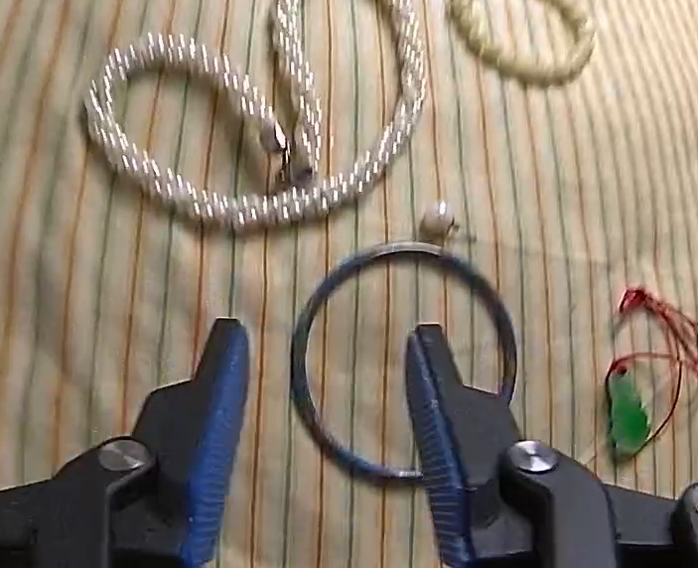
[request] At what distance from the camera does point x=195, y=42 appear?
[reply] around 182 mm
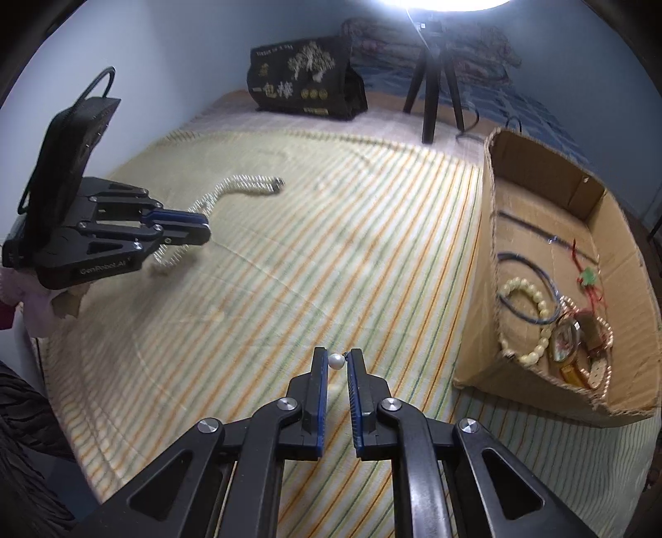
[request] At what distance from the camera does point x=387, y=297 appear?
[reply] around 168 mm
